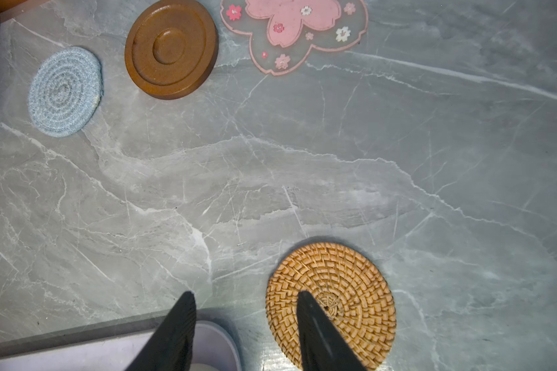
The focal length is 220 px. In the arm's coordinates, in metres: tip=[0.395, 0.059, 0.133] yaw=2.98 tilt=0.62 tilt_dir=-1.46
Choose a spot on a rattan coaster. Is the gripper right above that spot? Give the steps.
Rattan coaster: at (347, 293)
Where the gripper would land: (271, 252)
Error right in the picture ≈ 0.066 m
Error up in the picture ≈ -0.030 m
Picture right, in the arm's axes = (cos(yaw), sin(yaw)) = (cos(2.98), sin(2.98)) = (-0.987, 0.161)
Picture up, in the arm's axes = (-sin(yaw), cos(yaw)) = (-0.161, -0.987)
Move = error right · picture right + error up · picture up = 0.066 · (-0.987, 0.161) + (-0.030) · (-0.161, -0.987) = (-0.060, 0.040) m
Target = tip + move = (0.395, 0.059) + (-0.060, 0.040) = (0.335, 0.099) m
Length of the move = √((-0.060)² + 0.040²) = 0.072 m
Lined up (within 0.02 m)? 0.072 ≥ 0.02, so no
